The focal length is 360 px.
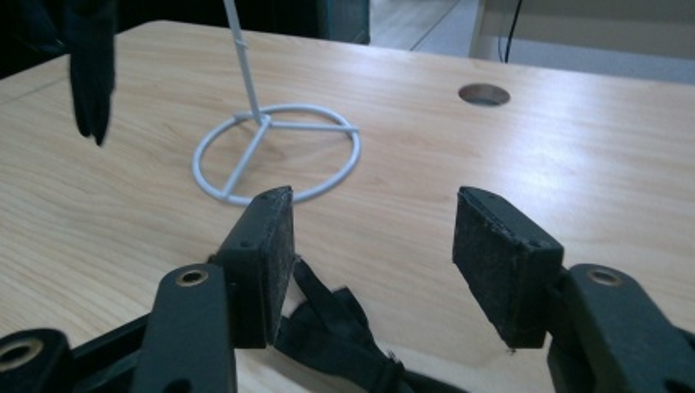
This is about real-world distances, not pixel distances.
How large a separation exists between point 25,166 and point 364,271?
1.002ft

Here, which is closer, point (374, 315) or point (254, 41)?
point (374, 315)

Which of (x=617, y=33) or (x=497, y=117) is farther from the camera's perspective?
(x=617, y=33)

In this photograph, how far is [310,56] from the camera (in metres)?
0.437

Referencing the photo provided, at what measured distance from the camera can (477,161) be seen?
0.897ft

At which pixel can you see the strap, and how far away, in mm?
(328,326), 165 mm

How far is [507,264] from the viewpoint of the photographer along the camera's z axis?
0.075 m

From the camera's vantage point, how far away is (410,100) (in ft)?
1.138

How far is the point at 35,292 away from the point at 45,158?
0.156 metres

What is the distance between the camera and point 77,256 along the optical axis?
0.738 feet

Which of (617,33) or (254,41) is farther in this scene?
(617,33)

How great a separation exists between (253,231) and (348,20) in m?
1.804

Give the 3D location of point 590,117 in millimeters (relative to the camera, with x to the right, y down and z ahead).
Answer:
(214, -69, 310)

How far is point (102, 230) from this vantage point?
24.1cm

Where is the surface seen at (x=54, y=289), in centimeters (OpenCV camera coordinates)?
(-17.1, 5.5, 20.7)

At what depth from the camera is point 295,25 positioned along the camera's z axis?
1.368m

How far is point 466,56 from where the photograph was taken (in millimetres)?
1918

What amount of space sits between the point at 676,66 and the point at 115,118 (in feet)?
7.503
